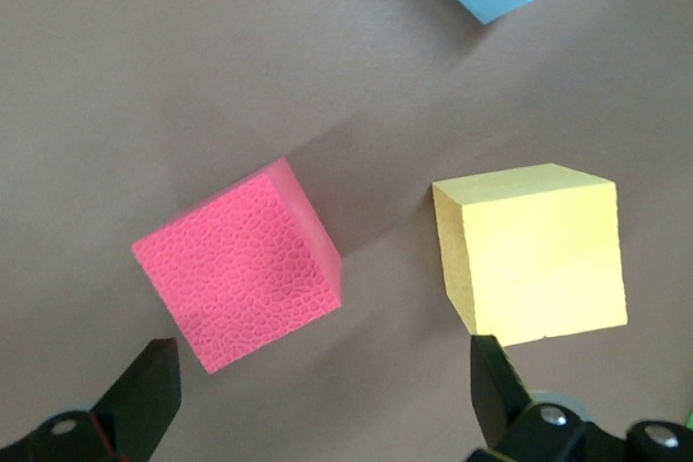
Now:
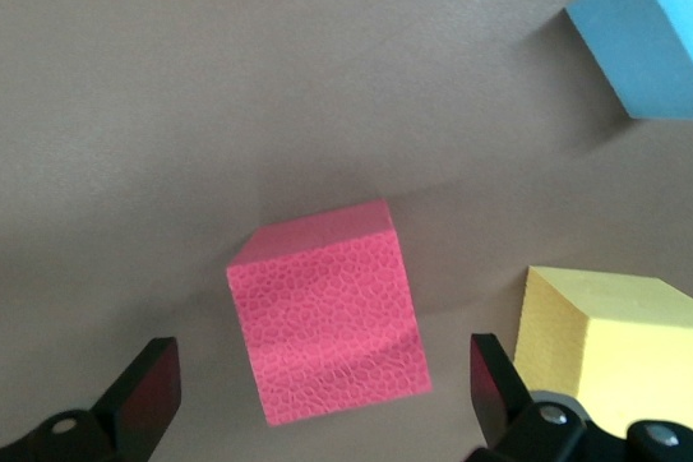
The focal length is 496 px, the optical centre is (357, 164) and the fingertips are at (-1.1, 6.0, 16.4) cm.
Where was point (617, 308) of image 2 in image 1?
[494, 193]
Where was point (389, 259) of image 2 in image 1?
[268, 200]
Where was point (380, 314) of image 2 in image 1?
[275, 250]
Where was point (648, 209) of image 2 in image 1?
[525, 103]
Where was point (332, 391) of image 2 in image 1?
[254, 328]
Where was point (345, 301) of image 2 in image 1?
[241, 247]
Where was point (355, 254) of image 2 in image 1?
[237, 203]
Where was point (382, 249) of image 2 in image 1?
[259, 193]
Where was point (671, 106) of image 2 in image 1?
[496, 1]
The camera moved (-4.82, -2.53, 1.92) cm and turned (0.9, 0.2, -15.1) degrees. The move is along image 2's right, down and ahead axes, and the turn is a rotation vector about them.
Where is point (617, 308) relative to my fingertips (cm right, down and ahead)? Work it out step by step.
In image 1: (494, 193)
Lens distortion: small
Corrected for the turn = (494, 193) rotated by (-0.9, -0.2, 15.1) degrees = (479, 235)
Shift in x = 479 - 617 = -138 px
Pixels from centre = 479 - 357 = 122 px
Depth = (focal length * move right - pixels from centre * move ahead) / shift = (496 * (-4.82) - 122 * 1.92) / (-138) = (-2390.72 - 234.24) / (-138) = -2624.96 / (-138) = 19.0 cm
Right of the camera ≈ 10.1 cm
Down from the camera ≈ 5.6 cm
Offset = (right, down, depth) - fingertips = (10.1, 5.6, 19.0) - (-1.1, 6.0, 16.4) = (11.2, -0.4, 2.6) cm
Would the fingertips close on that exact spot? no
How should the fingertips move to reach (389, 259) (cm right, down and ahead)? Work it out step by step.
In image 1: (268, 200)
Lens distortion: small
Corrected for the turn = (268, 200) rotated by (-0.9, -0.2, 15.1) degrees = (259, 183)
Shift in x = 259 - 389 = -130 px
Pixels from centre = 259 - 357 = -98 px
Depth = (focal length * move right - pixels from centre * move ahead) / shift = (496 * (-4.82) - (-98) * 1.92) / (-130) = (-2390.72 - (-188.16)) / (-130) = -2202.56 / (-130) = 16.9 cm
Right of the camera = (x - centre x) * depth / focal length = (389 - 357) * 16.9 / 496 = 1.1 cm
Down from the camera = (y - centre y) * depth / focal length = (259 - 164) * 16.9 / 496 = 3.2 cm
Offset = (right, down, depth) - fingertips = (1.1, 3.2, 16.9) - (-1.1, 6.0, 16.4) = (2.2, -2.8, 0.5) cm
Would the fingertips close on that exact spot? no
